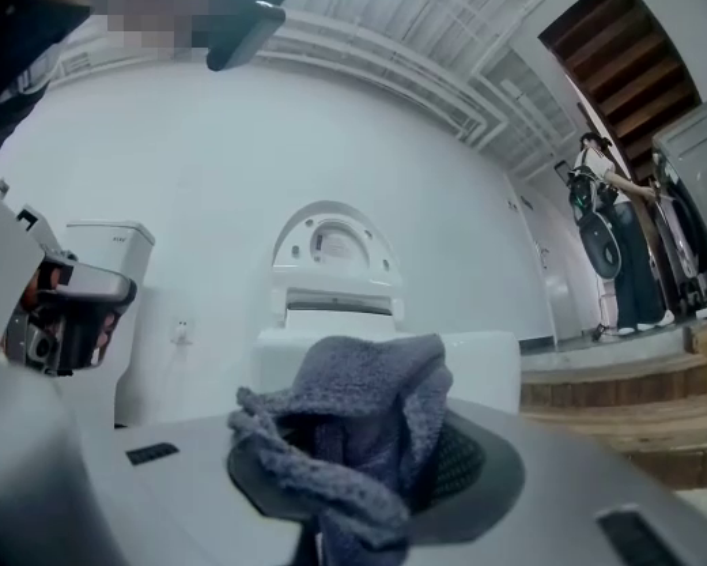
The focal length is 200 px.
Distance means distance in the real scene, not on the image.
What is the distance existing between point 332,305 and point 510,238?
5.765ft

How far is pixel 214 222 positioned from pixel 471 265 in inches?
53.12

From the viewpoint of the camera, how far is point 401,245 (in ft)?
3.27

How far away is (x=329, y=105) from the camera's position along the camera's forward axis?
1234 millimetres

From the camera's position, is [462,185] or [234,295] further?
[462,185]

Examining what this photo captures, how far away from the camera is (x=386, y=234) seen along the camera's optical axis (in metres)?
0.99

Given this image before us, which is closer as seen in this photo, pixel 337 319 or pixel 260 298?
pixel 337 319

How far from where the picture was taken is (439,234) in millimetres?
1132

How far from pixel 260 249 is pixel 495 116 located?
2.45m

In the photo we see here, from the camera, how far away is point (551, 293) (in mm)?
1513

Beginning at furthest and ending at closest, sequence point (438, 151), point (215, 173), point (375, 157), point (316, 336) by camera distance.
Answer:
point (438, 151) > point (375, 157) > point (215, 173) > point (316, 336)

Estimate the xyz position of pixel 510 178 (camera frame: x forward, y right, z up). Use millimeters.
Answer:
(2044, 1981, 1390)

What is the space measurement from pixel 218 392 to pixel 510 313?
1627 millimetres

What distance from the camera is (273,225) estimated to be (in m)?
0.81

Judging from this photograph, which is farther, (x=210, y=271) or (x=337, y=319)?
(x=210, y=271)

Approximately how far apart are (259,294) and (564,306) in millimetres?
2833

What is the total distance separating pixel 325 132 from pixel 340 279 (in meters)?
1.06

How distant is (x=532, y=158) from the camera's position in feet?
6.09

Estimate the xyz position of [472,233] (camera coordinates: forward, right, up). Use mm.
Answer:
(1266, 819, 357)

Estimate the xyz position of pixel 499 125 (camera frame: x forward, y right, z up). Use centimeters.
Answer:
(152.0, 145.8, 168.1)

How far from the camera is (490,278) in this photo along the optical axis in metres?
1.18

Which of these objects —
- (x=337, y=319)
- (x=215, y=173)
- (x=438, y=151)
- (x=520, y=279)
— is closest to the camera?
(x=337, y=319)

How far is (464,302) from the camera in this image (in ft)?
3.35
